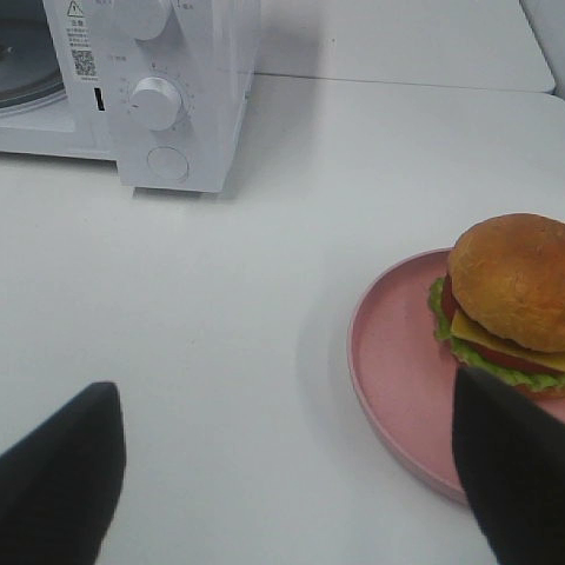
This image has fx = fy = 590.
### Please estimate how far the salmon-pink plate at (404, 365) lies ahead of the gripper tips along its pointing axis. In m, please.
Close to 0.268 metres.

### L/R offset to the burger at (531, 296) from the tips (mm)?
Approximately 150 millimetres right.

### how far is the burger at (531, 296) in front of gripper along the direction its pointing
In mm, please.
Approximately 226 millimetres.

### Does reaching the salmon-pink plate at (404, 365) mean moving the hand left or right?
Should be right.

